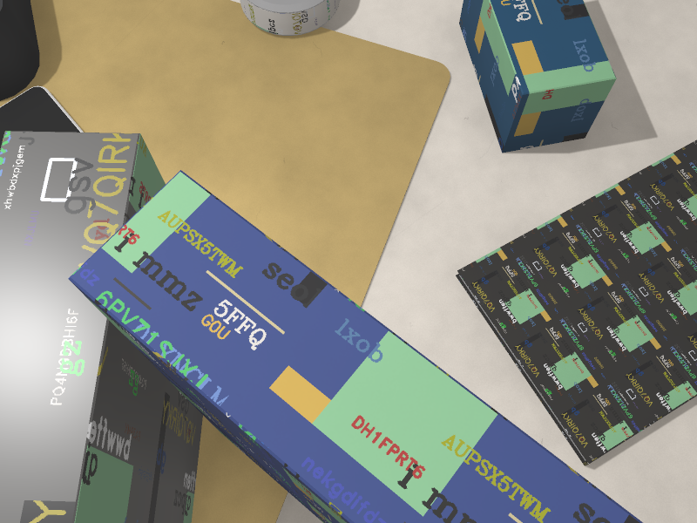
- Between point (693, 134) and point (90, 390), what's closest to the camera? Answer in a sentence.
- Of the two, point (693, 134) and point (90, 390), the one nearest the camera is point (90, 390).
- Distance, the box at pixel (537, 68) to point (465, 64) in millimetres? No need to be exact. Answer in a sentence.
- distance from the box at pixel (537, 68) to point (465, 64) is roughly 104 mm
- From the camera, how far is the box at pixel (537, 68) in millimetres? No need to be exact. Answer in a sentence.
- The camera's distance to the box at pixel (537, 68) comes out to 492 mm.
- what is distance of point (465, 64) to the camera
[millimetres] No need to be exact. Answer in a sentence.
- In this image, the depth of point (465, 64) is roughly 586 mm.
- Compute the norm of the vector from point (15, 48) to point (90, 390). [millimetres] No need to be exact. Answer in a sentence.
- Point (15, 48) and point (90, 390) are 377 mm apart.
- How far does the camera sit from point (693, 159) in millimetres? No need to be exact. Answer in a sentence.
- Point (693, 159) has a depth from the camera of 538 mm.
